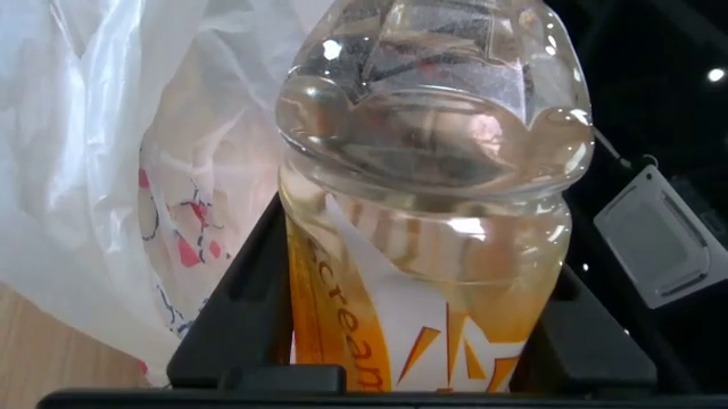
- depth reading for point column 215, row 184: 358 mm
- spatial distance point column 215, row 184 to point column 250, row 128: 65 mm
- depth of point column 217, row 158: 354 mm
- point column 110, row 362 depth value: 176 mm
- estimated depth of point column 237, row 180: 364 mm
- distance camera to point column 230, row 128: 341 mm
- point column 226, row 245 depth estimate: 348 mm
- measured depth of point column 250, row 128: 343 mm
